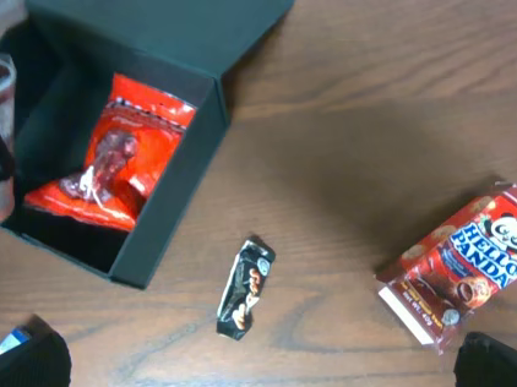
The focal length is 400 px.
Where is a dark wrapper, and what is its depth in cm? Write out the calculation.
Position in the image: (255, 257)
Edge pixels: (228, 335), (260, 242)
Apparent size = √((260 - 228)² + (335 - 242)²) = 98 px
Physical size ≈ 8.5 cm
Depth = focal length · physical size / apparent size = 400 · 8.5 / 98 = 34.7 cm
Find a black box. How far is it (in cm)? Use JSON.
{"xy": [168, 42], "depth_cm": 34.8}
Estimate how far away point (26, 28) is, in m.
0.356
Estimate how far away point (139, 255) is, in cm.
31.3
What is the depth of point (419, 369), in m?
0.335
